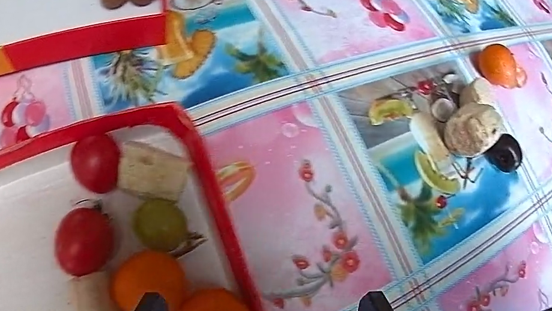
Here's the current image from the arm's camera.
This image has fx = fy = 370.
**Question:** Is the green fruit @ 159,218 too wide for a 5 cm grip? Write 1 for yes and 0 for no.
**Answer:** 0

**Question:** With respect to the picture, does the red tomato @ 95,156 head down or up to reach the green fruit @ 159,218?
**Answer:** down

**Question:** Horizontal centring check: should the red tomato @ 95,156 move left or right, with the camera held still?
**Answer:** right

